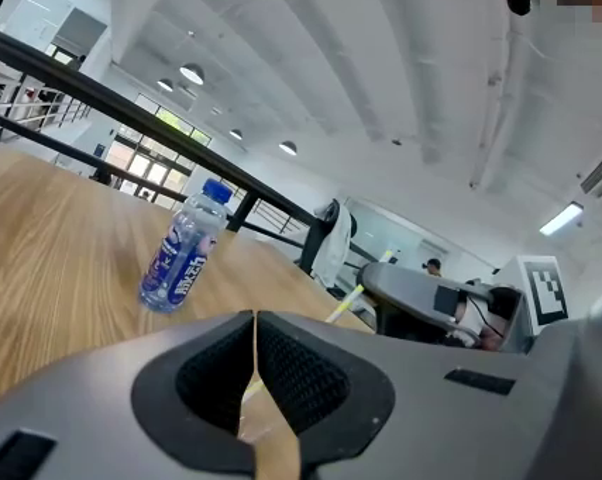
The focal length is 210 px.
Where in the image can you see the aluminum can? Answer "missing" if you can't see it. missing
